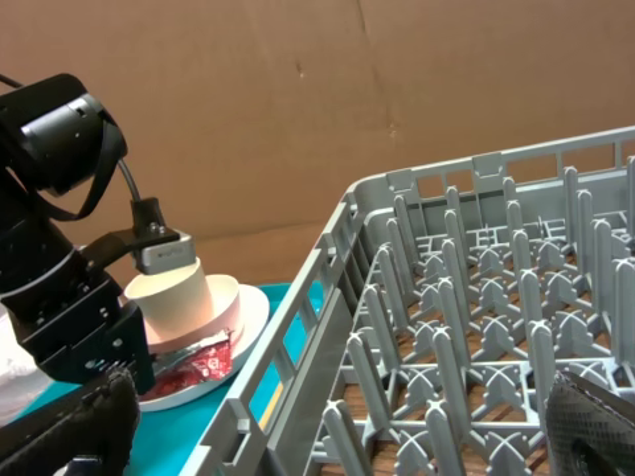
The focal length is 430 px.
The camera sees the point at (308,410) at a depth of 295 millimetres.
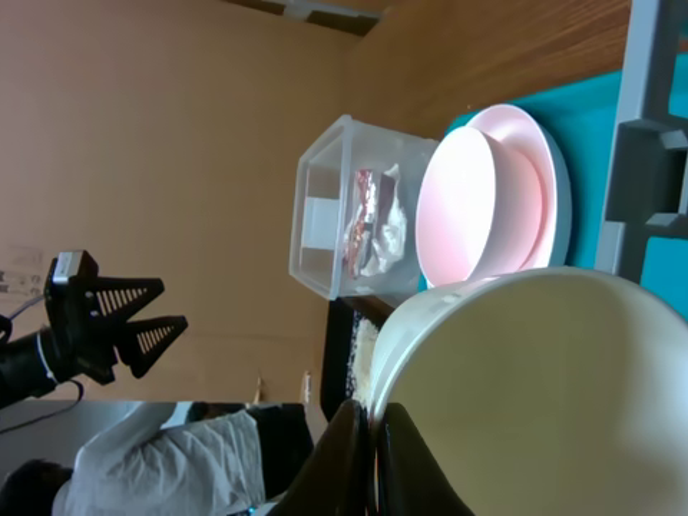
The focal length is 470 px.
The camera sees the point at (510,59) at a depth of 373 millimetres.
